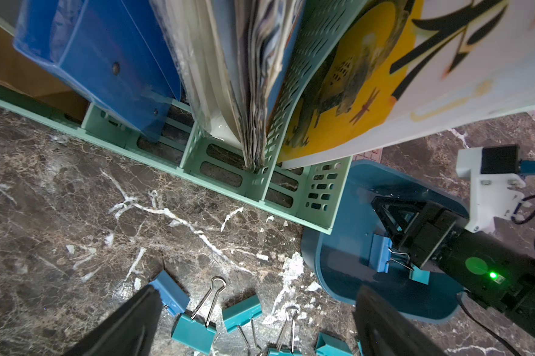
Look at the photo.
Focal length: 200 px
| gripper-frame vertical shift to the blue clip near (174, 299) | Down: 5.4 inches. |
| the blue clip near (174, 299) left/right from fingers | Left: 3.8 inches. |
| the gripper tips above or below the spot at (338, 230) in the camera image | Below. |
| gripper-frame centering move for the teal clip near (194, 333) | Left: 3.0 inches, down: 7.2 inches. |
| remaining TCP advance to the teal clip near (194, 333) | 3.3 inches. |
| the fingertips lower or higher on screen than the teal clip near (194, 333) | Higher. |
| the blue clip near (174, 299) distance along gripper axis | 3.7 inches. |
